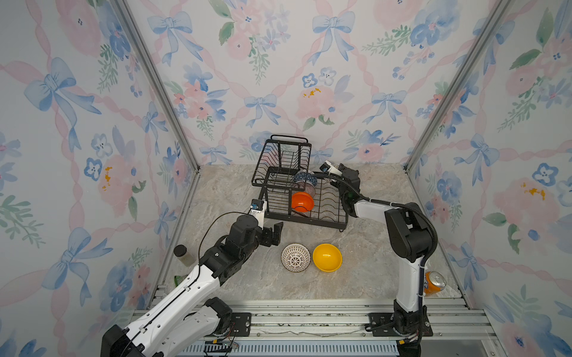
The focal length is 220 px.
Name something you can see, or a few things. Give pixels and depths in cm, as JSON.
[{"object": "blue triangle pattern bowl", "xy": [306, 175], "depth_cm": 111.2}, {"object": "white lattice pattern bowl", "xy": [295, 255], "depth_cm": 89.7}, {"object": "yellow plastic bowl", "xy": [327, 258], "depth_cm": 86.9}, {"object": "small dark spice jar", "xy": [180, 250], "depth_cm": 81.6}]
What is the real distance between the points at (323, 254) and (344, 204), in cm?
23.1
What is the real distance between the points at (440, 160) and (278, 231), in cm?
85.5
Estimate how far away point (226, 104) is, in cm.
99.1
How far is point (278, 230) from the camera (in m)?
0.685
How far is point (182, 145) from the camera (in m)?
1.106
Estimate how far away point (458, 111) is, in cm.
91.6
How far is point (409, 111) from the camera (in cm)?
102.3
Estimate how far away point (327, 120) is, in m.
1.056
